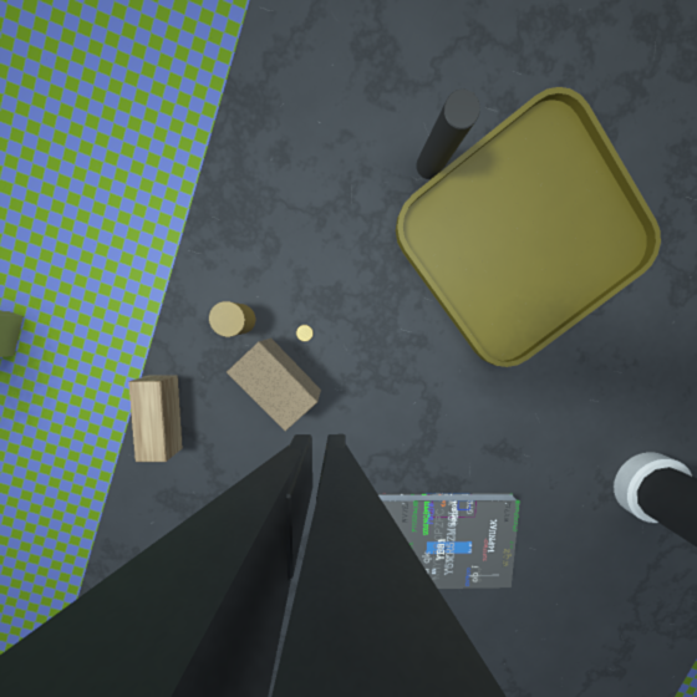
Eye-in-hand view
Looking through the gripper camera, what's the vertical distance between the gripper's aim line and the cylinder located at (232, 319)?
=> Up 61 mm.
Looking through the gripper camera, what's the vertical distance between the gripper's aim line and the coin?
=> Up 47 mm.
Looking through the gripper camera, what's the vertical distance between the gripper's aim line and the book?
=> Down 220 mm.
